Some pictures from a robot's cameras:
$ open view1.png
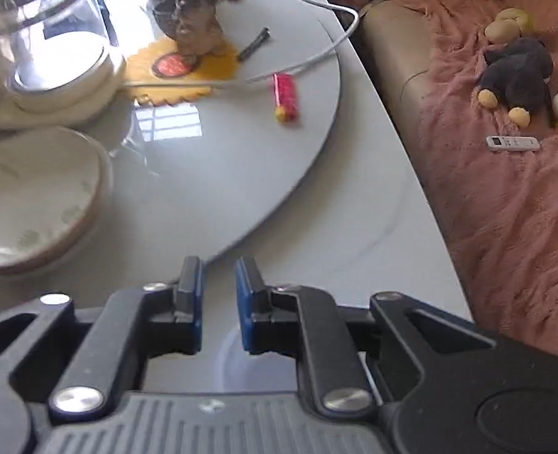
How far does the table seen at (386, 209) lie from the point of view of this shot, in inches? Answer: 18.1 inches
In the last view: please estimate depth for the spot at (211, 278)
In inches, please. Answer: 16.5 inches
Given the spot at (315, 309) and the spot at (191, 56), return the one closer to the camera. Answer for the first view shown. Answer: the spot at (315, 309)
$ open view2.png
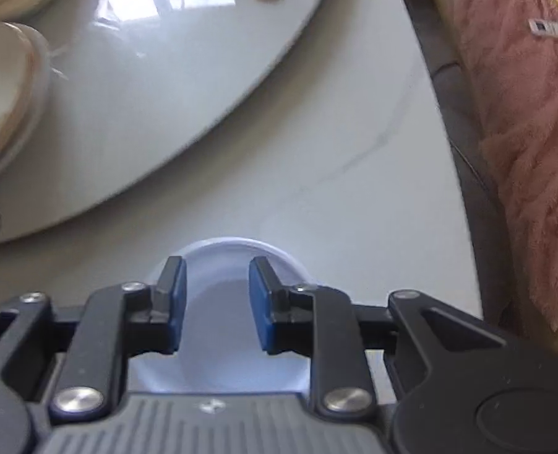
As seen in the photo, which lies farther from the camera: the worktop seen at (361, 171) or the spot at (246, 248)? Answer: the worktop seen at (361, 171)
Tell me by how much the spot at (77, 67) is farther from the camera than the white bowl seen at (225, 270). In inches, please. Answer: 3.0 inches
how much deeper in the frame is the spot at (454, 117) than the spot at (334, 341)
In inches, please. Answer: 42.5 inches
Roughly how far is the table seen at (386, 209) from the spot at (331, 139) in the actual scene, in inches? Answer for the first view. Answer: 4.4 inches
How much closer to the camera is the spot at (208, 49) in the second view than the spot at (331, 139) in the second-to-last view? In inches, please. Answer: 6.3 inches
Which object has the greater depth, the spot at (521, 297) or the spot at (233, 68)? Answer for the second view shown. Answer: the spot at (521, 297)
